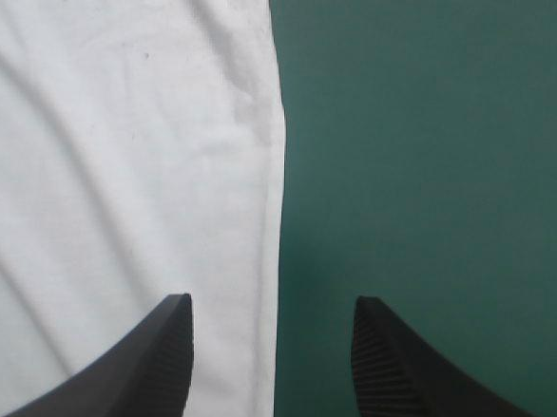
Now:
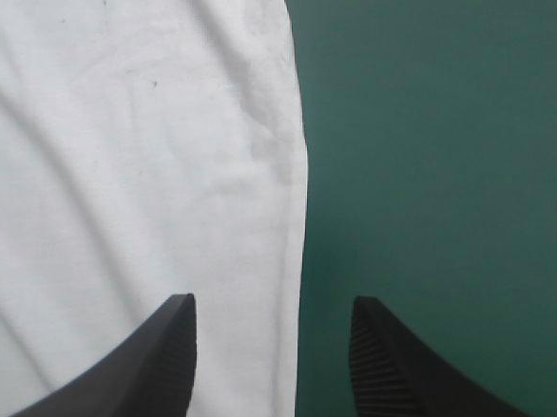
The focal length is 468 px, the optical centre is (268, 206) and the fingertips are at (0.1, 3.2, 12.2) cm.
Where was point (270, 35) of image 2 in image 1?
[250, 9]
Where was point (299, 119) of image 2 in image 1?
[277, 85]
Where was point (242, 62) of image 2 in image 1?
[225, 34]
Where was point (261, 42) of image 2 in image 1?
[242, 15]
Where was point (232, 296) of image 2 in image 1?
[217, 250]
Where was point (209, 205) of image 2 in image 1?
[196, 165]
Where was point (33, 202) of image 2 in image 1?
[35, 164]
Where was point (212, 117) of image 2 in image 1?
[198, 85]
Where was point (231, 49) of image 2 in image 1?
[215, 23]
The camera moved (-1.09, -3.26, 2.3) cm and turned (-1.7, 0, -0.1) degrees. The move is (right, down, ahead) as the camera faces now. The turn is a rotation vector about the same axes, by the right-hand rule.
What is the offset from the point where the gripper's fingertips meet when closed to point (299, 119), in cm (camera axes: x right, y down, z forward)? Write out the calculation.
Same point in image 1: (277, 85)
Lens distortion: small
Corrected for the turn = (277, 85) rotated by (1.7, 0, 0.1) degrees = (277, 70)
Disparity in y = 70 − 119 = -49 px
Pixels from centre = 70 − 206 = -136 px
Depth = (focal length × move down − pixels from centre × move ahead) / disparity = (468 × (-3.26) − (-136) × 2.3) / (-49) = (-1525.68 − (-312.8)) / (-49) = -1212.88 / (-49) = 24.8 cm
Right of the camera = (x − centre x) × depth / focal length = (299 − 268) × 24.8 / 468 = 1.6 cm
Down from the camera = (y − centre y) × depth / focal length = (119 − 206) × 24.8 / 468 = -4.6 cm
From the fingertips = (right, down, depth) − fingertips = (1.6, -4.6, 24.8) − (0.1, 3.2, 12.2) = (1.5, -7.8, 12.6) cm
Between the fingers? no
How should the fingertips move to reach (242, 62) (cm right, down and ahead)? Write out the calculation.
Same point in image 1: (225, 34)
Lens distortion: small
Corrected for the turn = (225, 34) rotated by (1.7, 0, 0.1) degrees = (225, 18)
Disparity in y = 18 − 62 = -44 px
Pixels from centre = 18 − 206 = -188 px
Depth = (focal length × move down − pixels from centre × move ahead) / disparity = (468 × (-3.26) − (-188) × 2.3) / (-44) = (-1525.68 − (-432.4)) / (-44) = -1093.28 / (-44) = 24.8 cm
Right of the camera = (x − centre x) × depth / focal length = (242 − 268) × 24.8 / 468 = -1.4 cm
Down from the camera = (y − centre y) × depth / focal length = (62 − 206) × 24.8 / 468 = -7.6 cm
From the fingertips = (right, down, depth) − fingertips = (-1.4, -7.6, 24.8) − (0.1, 3.2, 12.2) = (-1.5, -10.8, 12.6) cm
Between the fingers? no
